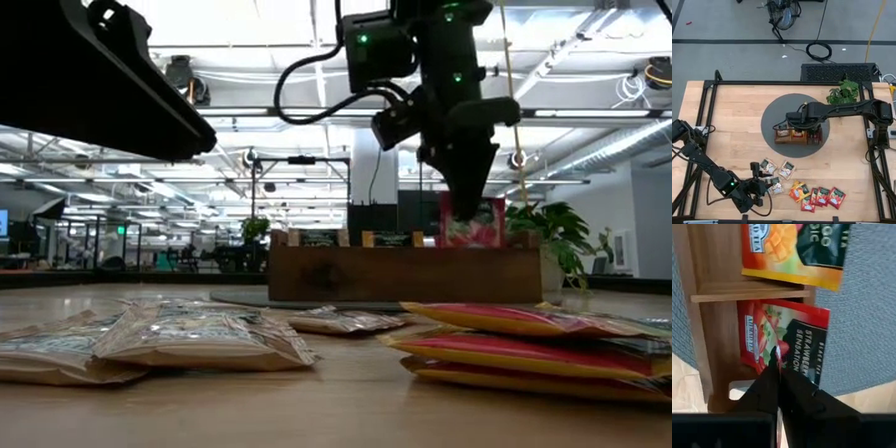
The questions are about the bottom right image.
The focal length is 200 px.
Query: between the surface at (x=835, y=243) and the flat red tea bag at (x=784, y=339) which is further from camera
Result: The flat red tea bag at (x=784, y=339)
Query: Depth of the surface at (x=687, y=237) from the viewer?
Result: About 10.1 centimetres
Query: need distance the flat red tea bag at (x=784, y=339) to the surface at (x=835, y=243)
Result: About 6.1 centimetres
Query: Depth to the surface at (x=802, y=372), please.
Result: About 13.0 centimetres
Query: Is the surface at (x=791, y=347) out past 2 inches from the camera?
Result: Yes
